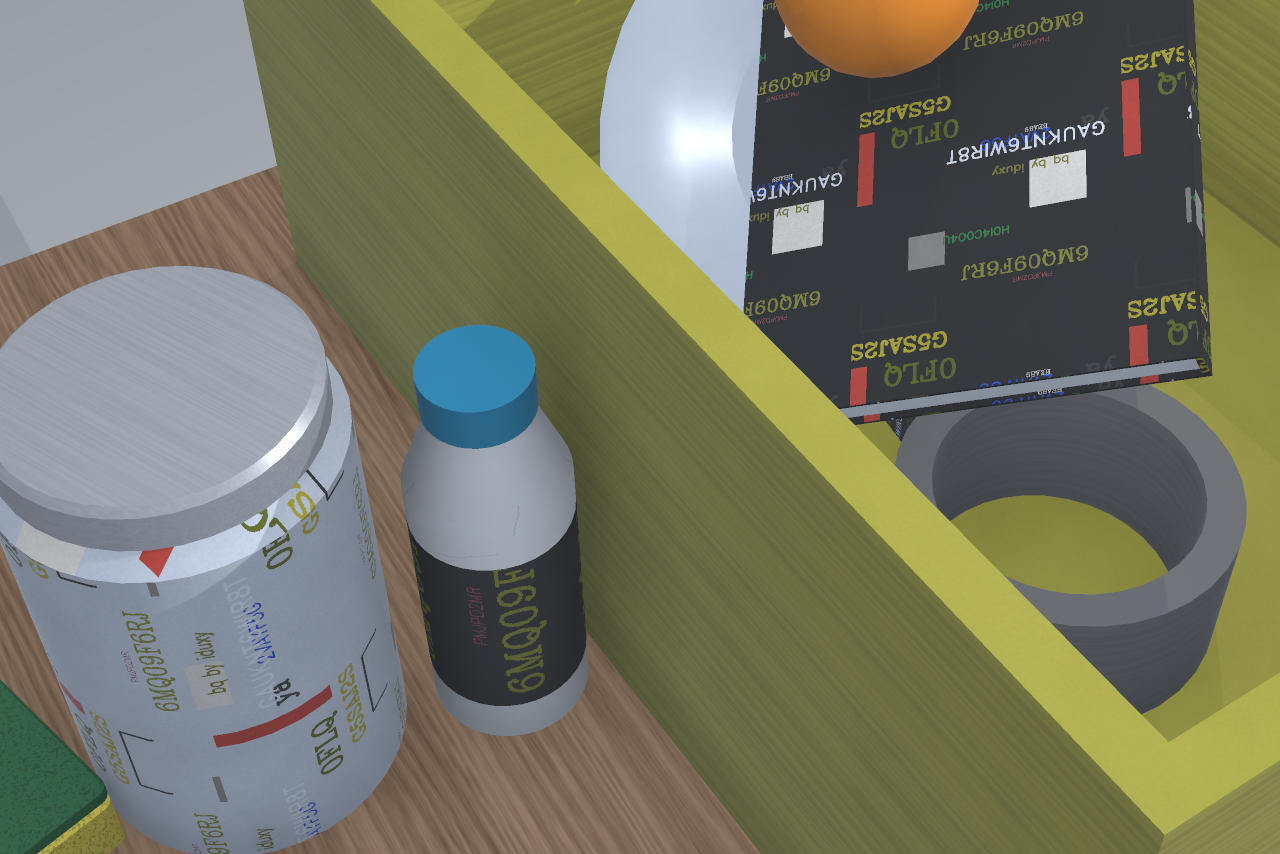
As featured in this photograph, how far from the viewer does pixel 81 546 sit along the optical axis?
1.453 feet

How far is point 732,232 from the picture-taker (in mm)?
636

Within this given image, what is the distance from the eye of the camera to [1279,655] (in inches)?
22.40

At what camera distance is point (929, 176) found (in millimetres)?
553

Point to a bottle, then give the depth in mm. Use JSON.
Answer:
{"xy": [494, 536], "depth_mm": 495}

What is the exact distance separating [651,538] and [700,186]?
0.581 ft

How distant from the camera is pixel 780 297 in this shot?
559 mm

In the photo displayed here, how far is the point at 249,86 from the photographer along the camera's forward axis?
7.369ft

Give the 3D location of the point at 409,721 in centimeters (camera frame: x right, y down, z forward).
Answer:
(-6.6, 8.4, 56.5)

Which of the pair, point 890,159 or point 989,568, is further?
point 890,159

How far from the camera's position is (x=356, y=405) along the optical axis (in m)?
0.649

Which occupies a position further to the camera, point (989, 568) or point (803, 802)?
point (803, 802)

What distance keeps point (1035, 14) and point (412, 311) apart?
8.00 inches

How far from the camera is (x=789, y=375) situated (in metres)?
0.418

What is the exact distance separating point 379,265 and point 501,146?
0.143m

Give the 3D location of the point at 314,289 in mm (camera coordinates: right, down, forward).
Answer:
(-114, -48, 688)

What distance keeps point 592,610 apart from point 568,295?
0.125 meters

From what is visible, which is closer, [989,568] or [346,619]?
[989,568]
